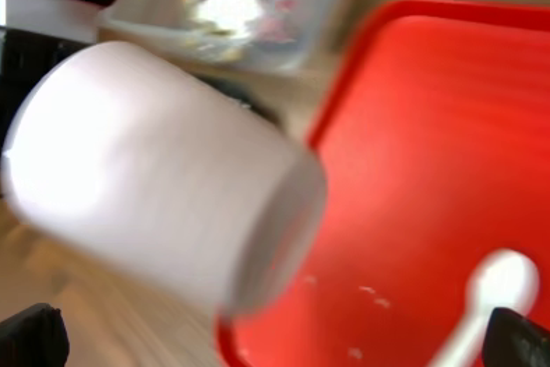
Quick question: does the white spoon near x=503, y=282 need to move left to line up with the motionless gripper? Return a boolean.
true
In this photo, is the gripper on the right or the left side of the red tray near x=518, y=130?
left
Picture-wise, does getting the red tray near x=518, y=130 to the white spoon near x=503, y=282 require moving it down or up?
down
